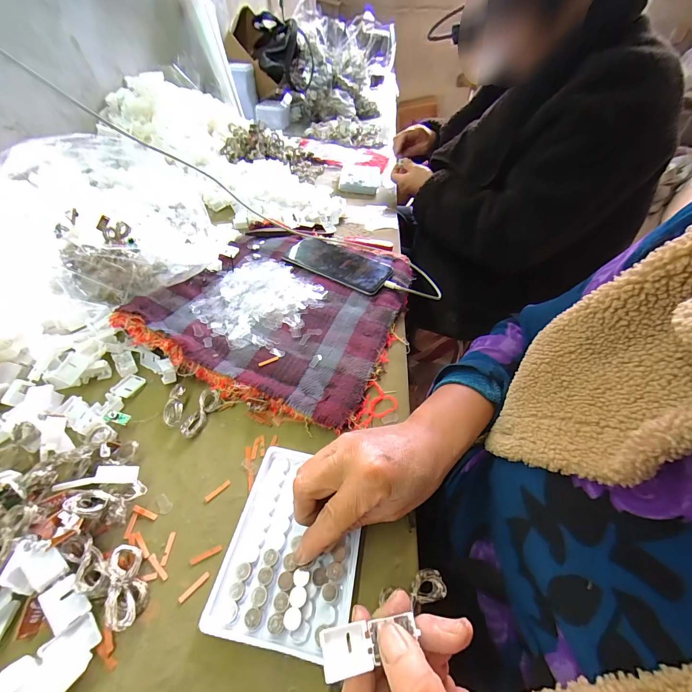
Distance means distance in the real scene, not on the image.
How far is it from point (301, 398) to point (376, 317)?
0.16 meters

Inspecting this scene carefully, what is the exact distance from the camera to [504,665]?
0.888 feet

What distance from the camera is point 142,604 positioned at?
21.9 cm

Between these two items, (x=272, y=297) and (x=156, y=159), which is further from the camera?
(x=156, y=159)

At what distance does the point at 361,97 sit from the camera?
1381 mm

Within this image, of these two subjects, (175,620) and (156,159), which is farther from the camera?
(156,159)

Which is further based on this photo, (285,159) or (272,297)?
(285,159)

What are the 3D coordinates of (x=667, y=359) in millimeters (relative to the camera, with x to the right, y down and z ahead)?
(185, 8, 187)

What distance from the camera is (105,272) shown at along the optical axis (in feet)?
1.36

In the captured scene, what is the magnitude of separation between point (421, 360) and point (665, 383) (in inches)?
46.59

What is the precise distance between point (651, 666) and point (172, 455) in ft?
1.13

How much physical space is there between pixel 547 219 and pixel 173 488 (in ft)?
2.13

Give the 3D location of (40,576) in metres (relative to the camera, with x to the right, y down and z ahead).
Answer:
(-0.195, 0.147, 0.206)

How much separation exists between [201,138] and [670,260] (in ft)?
3.10

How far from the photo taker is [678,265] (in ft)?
0.58

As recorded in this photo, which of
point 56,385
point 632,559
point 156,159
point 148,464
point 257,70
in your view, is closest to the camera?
point 632,559

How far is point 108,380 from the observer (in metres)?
0.34

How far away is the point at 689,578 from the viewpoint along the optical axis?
164mm

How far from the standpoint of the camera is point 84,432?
0.29m

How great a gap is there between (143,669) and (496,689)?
271 millimetres

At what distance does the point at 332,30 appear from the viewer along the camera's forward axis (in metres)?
1.34

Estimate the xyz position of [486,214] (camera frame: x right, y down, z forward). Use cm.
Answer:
(25.2, -23.6, 58.2)

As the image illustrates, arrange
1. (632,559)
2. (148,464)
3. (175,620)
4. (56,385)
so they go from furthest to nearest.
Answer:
(56,385) > (148,464) > (175,620) > (632,559)
